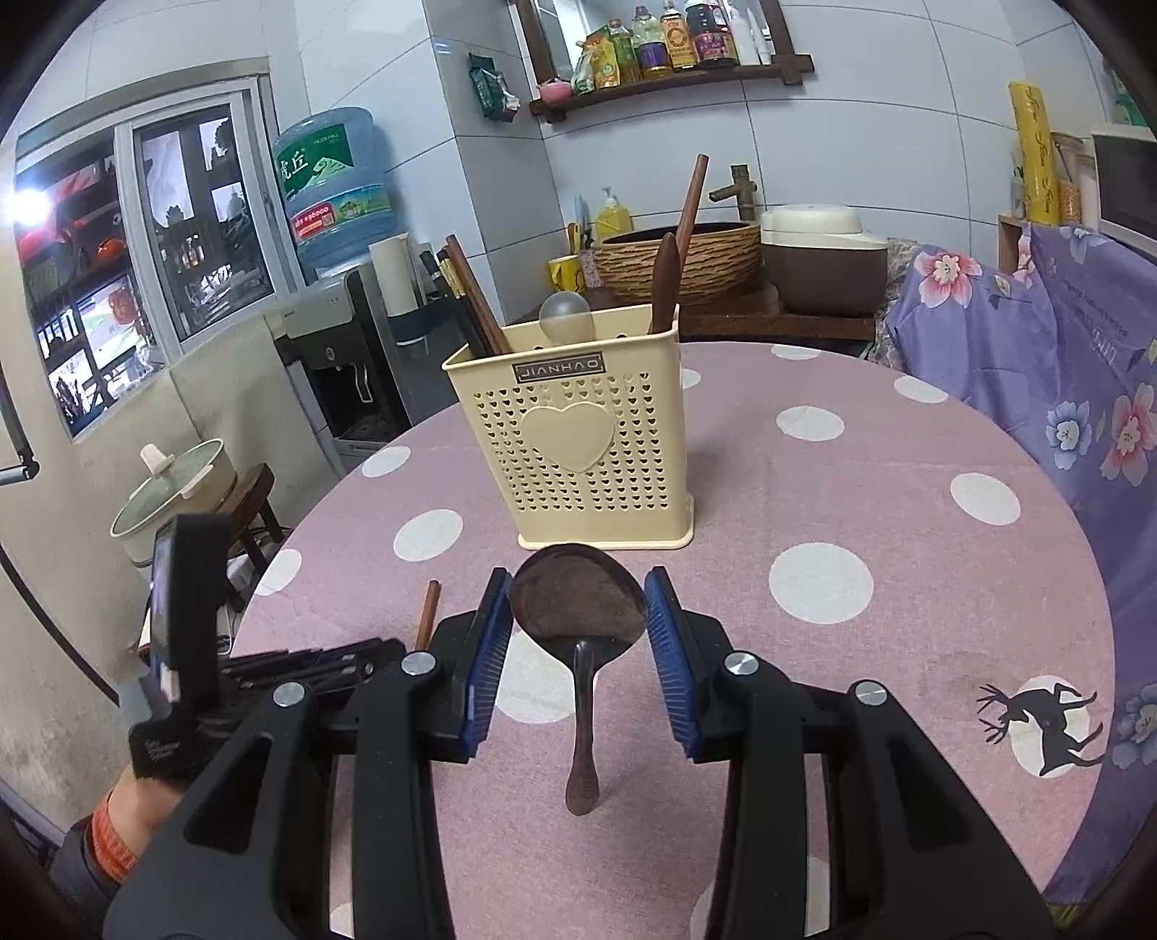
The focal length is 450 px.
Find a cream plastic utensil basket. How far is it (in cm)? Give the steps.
Position in the image: (580, 435)
Edges: (478, 440), (683, 424)
Apparent size = sqrt((683 - 478)**2 + (440 - 424)**2) = 206 px
Physical size ~ 13.0 cm
Distance = focal length * physical size / apparent size = 450 * 13.0 / 206 = 28.4 cm
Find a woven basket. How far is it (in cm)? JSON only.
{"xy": [724, 256], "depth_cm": 73.8}
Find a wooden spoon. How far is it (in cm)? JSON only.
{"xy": [576, 601], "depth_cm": 10.6}
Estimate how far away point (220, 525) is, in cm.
13.6
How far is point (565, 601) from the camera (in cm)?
10.6
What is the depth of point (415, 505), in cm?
42.5
